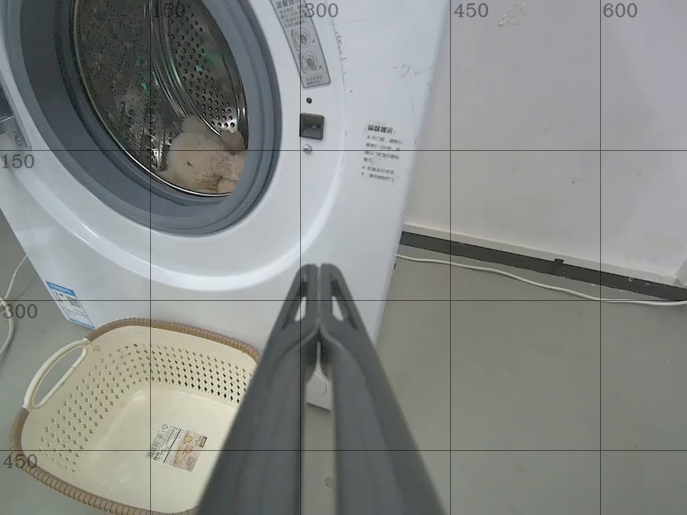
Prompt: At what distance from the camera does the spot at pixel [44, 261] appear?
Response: Roughly 0.544 m.

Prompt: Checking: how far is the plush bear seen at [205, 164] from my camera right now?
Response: Roughly 0.549 m.

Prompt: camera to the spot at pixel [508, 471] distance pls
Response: Roughly 0.563 m.

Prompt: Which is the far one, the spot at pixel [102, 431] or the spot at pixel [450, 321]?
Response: The spot at pixel [450, 321].

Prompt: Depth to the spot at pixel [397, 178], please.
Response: Roughly 0.306 m.

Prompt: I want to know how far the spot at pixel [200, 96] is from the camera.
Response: Roughly 0.623 m.

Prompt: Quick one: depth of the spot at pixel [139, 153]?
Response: Roughly 0.520 m.

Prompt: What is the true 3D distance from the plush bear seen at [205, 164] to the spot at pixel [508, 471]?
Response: Roughly 0.686 m.

